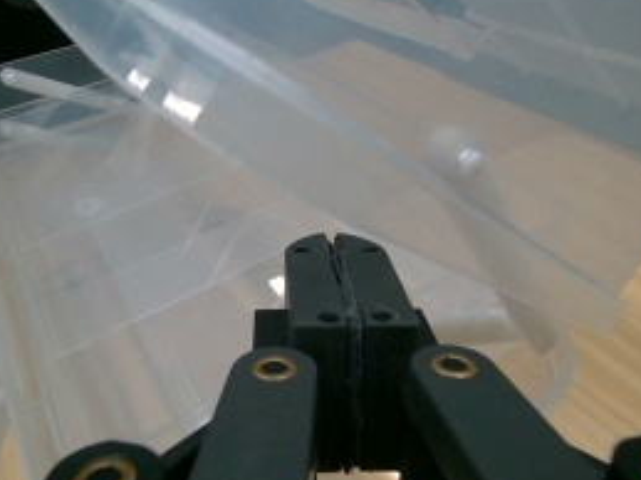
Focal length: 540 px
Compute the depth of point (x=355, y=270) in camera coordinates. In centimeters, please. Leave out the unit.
9.7

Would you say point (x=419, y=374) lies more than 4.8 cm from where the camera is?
yes

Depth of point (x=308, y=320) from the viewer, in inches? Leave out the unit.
3.2

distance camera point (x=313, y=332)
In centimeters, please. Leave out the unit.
7.9

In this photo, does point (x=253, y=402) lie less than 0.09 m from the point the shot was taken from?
yes

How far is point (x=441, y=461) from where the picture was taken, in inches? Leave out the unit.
2.5

